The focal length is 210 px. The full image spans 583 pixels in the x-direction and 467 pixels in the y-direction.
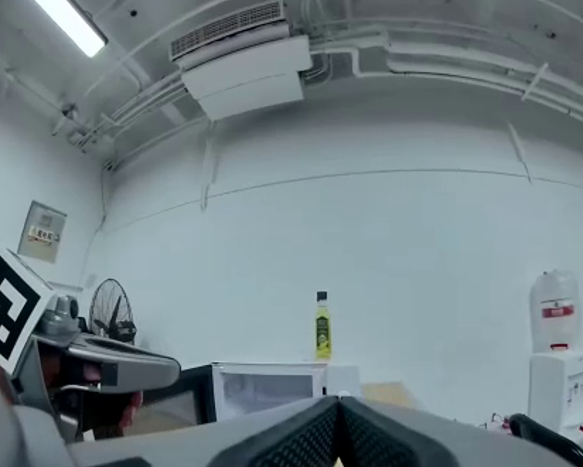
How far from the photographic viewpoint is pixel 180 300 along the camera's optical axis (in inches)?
59.73

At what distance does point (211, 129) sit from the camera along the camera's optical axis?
2.033 metres

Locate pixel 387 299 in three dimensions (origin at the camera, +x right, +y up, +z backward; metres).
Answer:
(0.527, -0.356, -1.067)

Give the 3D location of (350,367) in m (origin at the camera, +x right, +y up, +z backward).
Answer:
(0.129, -0.313, -0.424)

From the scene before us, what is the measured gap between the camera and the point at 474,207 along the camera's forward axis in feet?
3.679

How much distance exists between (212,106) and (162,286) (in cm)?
148.7

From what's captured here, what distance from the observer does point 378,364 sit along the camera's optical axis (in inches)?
36.81

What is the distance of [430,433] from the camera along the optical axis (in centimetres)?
3.9

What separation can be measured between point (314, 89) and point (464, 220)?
1834 mm

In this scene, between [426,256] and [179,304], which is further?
[179,304]

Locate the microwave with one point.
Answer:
(266, 388)

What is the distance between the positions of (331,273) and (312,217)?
0.409 meters

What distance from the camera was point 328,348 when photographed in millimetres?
561

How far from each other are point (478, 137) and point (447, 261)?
118.6 centimetres

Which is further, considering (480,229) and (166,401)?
(480,229)

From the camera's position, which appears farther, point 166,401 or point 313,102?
point 313,102

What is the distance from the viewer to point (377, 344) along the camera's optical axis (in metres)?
0.982

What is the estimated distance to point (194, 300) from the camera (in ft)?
4.829
